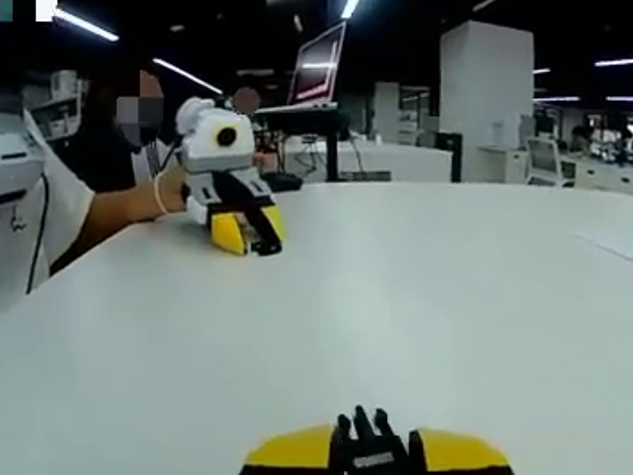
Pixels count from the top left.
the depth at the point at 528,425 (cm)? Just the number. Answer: 12.0
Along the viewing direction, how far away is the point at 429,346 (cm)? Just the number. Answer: 18.6
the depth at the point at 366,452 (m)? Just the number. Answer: 0.114
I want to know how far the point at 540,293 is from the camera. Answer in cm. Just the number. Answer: 23.8
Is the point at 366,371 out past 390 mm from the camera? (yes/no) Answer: no
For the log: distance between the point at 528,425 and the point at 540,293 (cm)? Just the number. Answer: 14.6
